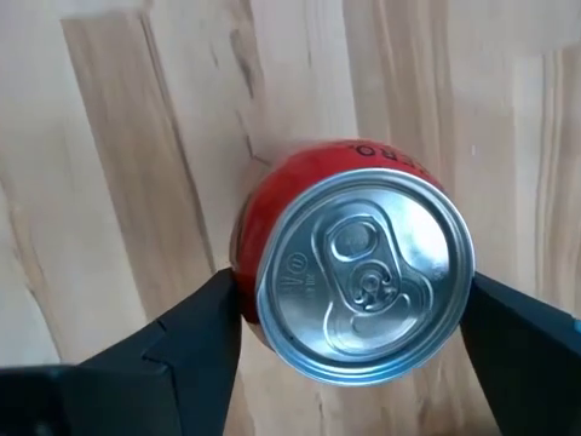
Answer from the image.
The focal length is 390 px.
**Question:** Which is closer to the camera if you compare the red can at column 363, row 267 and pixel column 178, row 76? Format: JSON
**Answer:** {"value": "red can at column 363, row 267"}

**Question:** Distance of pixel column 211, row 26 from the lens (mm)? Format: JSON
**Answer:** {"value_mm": 178}

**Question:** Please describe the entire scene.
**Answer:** A red drink can with an unopened silver lid and a pull tab is seen from above, between two dark gripper fingers. Beneath it is a light wooden surface with strips of varying tone and visible grain. No other separate objects are apparent on the surface.

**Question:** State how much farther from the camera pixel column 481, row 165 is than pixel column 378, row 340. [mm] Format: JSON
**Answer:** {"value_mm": 110}

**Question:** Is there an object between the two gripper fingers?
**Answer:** Yes, there is an object between the two gripper fingers.

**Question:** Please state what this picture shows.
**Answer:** The picture shows a red drink can with a silver top between two black gripper fingers, above a wooden surface.

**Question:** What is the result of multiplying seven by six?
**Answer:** Seven multiplied by six is forty-two.

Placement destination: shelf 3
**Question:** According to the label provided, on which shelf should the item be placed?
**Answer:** The item should be placed on shelf 3.

